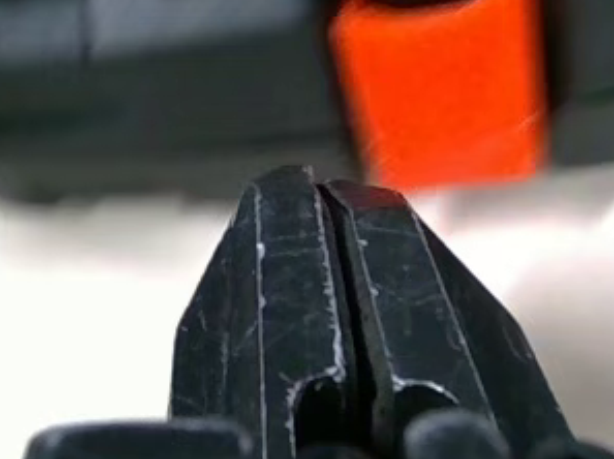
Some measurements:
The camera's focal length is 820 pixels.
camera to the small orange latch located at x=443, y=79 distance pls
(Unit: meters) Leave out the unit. 0.136
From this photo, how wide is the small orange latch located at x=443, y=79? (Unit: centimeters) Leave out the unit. 3.3
